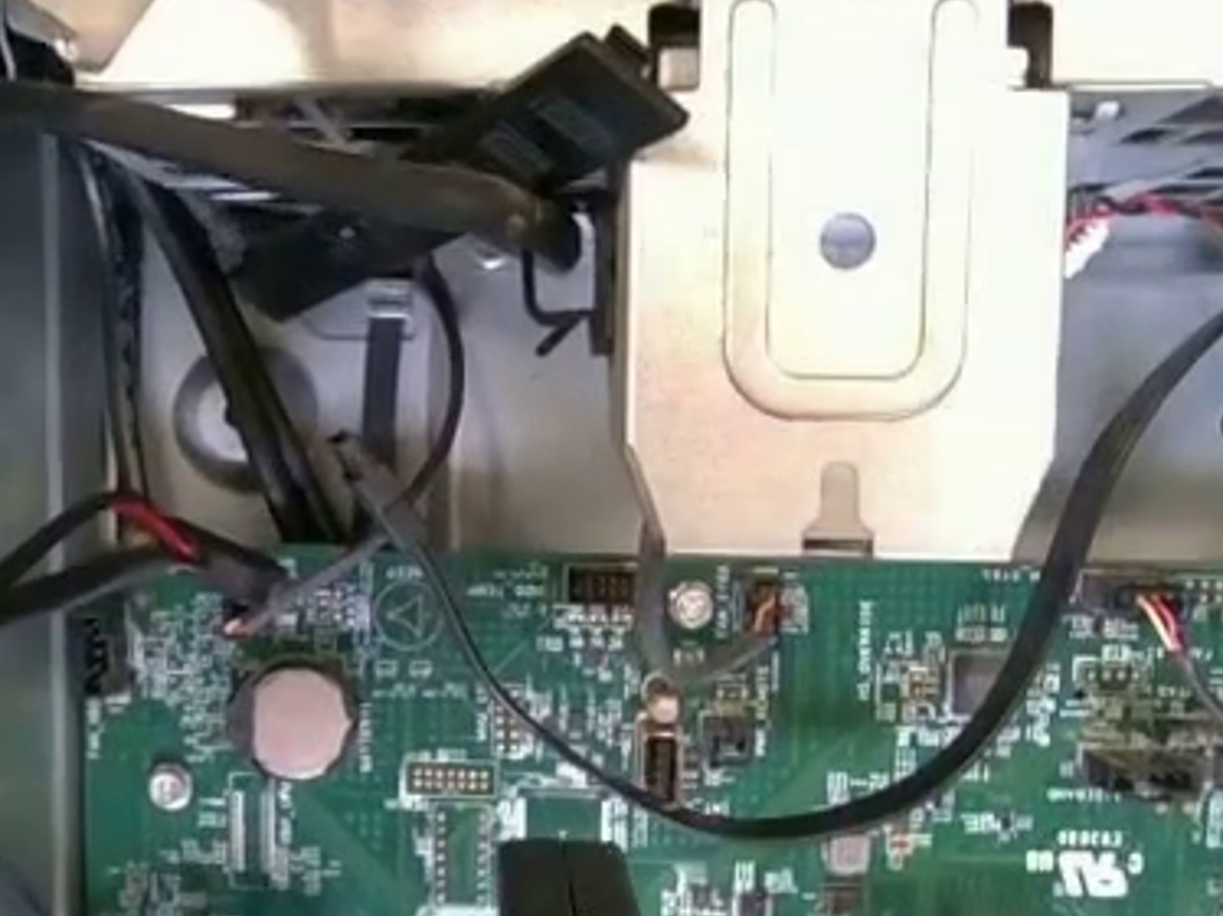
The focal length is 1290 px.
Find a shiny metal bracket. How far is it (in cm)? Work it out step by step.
Location: (838, 341)
Edge pixels: (640, 165), (1065, 180)
Apparent size = √((1065 - 640)² + (180 - 165)²) = 425 px
Physical size ≈ 4.7 cm
Distance = focal length × physical size / apparent size = 1290 × 4.7 / 425 = 14.3 cm
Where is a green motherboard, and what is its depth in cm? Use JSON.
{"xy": [1142, 888], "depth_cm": 23.0}
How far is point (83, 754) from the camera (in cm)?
24.3
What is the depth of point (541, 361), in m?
0.24
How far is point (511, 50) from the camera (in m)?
0.15
